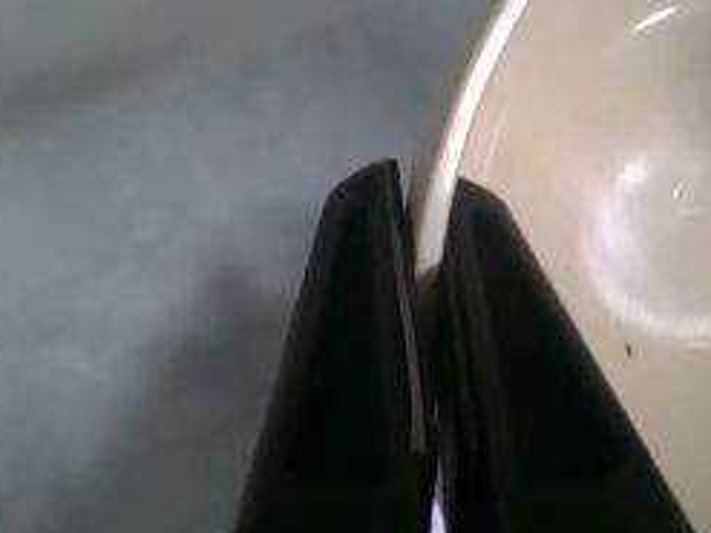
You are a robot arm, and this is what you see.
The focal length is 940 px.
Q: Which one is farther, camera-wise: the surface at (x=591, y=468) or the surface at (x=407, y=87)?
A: surface at (x=407, y=87)
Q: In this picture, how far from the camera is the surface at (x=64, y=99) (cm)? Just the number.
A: 53.0
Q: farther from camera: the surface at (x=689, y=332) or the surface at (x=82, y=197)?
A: surface at (x=82, y=197)
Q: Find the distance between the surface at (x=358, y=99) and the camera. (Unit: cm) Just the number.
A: 68.4
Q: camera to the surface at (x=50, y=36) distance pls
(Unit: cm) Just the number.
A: 42.3
